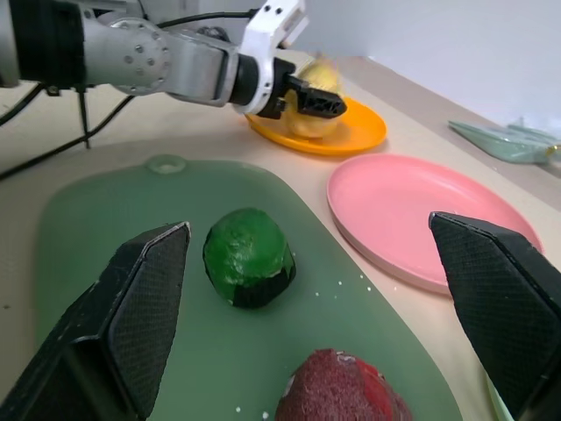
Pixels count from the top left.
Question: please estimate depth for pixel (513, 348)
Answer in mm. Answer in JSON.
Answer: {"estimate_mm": 67}

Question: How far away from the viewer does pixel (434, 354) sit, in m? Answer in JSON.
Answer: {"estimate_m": 0.22}

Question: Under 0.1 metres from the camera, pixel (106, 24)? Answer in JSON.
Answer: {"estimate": false}

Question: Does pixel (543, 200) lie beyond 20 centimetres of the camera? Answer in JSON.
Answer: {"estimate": true}

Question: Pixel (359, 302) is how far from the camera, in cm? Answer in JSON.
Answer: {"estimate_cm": 25}

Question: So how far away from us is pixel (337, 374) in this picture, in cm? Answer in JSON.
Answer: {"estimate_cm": 15}

